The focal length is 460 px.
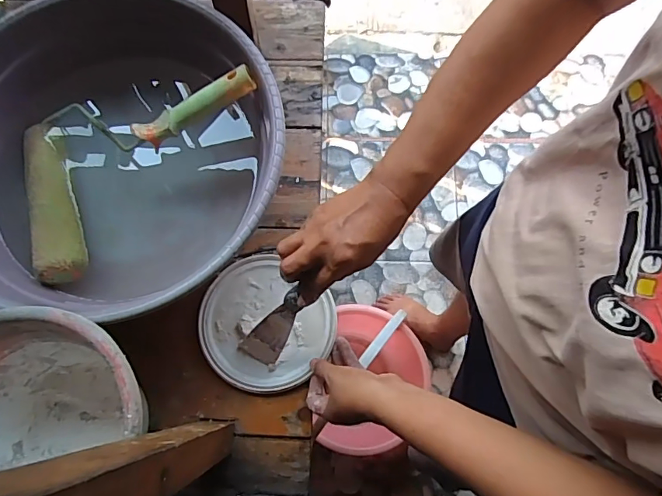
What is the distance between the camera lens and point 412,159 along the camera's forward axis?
0.438m

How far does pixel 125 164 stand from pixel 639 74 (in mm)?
582

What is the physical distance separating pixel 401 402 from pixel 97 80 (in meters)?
0.604

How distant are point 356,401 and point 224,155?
1.324 feet

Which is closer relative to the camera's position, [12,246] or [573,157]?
[573,157]

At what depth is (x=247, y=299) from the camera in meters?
0.610

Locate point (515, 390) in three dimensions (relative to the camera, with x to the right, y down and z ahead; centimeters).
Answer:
(20.5, 16.0, 52.0)

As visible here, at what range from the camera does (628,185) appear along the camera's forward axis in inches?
11.44

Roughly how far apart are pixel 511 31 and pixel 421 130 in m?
0.101

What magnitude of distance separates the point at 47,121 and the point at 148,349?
35.7 centimetres

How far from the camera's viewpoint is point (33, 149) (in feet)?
1.997

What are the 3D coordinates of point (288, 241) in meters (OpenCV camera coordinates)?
(-0.044, -0.007, 0.465)

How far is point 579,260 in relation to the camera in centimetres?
30.5

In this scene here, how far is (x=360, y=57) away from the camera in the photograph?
1.738 metres

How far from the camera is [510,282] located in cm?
37.4

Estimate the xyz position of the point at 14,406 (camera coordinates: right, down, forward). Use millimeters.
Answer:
(-395, 198, 533)

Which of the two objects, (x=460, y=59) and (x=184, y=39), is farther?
(x=184, y=39)

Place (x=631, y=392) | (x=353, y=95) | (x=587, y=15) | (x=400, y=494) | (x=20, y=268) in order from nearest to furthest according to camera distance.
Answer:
(x=631, y=392)
(x=587, y=15)
(x=20, y=268)
(x=400, y=494)
(x=353, y=95)

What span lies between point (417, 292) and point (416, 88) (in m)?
0.754

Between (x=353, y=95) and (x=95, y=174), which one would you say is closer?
(x=95, y=174)

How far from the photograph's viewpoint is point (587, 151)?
320 millimetres

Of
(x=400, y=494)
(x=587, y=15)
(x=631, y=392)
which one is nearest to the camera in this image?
(x=631, y=392)

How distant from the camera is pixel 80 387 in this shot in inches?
22.29
